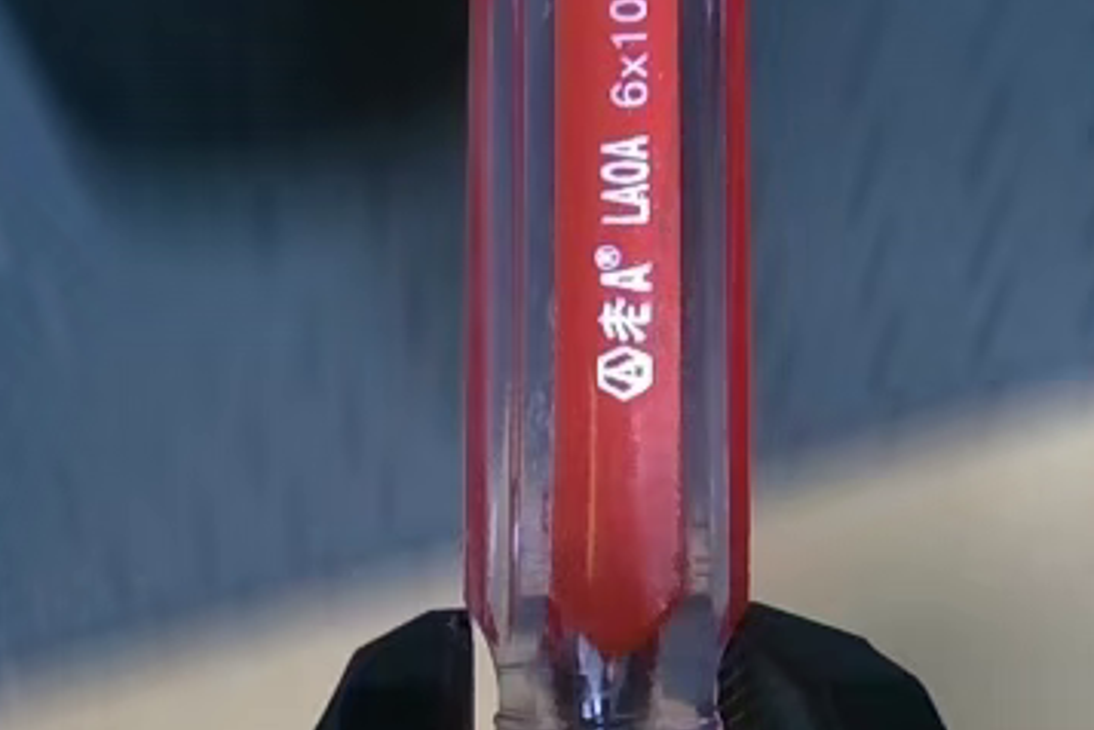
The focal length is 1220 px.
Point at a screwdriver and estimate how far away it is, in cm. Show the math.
Location: (605, 136)
Opposite edges: (467, 547), (746, 547)
Size in pixels = 746 - 467 = 279 px
Real size ≈ 2.3 cm
Distance from the camera = focal length * real size / size in pixels = 1220 * 2.3 / 279 = 10.1 cm
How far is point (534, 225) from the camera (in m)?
0.096
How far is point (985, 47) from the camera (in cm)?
22.4
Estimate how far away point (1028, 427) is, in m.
0.282
